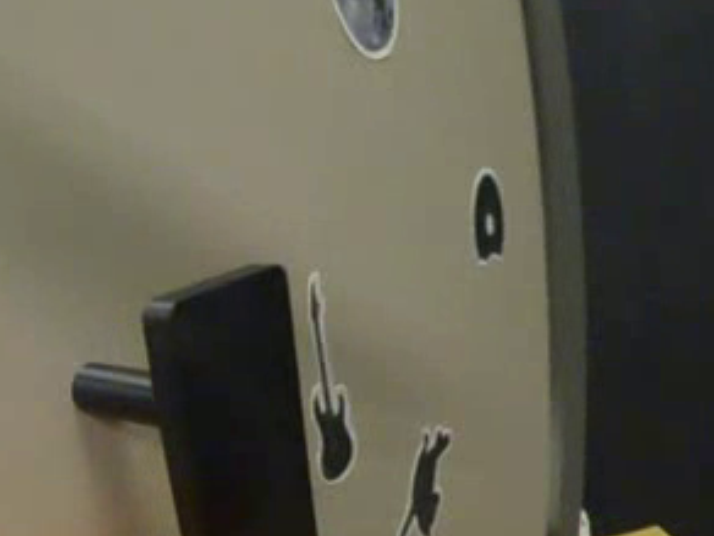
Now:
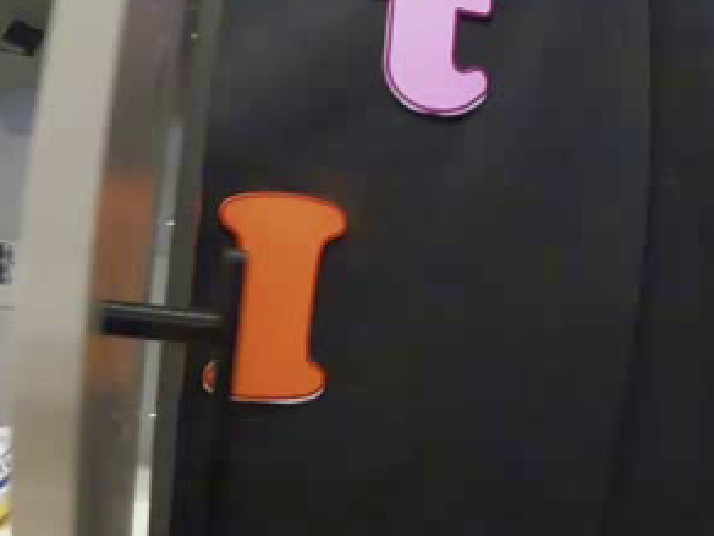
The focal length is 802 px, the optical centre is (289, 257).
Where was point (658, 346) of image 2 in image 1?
out of view
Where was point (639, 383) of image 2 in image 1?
out of view
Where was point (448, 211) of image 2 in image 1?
[635, 64]
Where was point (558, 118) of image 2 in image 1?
out of view
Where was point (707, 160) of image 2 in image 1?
out of view
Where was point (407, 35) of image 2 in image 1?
out of view
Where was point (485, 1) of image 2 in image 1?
out of view
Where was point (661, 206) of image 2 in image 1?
out of view
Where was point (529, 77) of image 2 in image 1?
out of view
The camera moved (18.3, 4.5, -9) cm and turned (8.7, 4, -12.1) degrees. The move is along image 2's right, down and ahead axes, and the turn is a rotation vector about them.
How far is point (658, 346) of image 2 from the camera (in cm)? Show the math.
Same point in image 1: out of view, so can't triangulate
Depth by eye ≈ 100.5 cm
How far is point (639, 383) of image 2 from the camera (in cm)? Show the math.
Same point in image 1: out of view, so can't triangulate
Depth by eye ≈ 103.0 cm
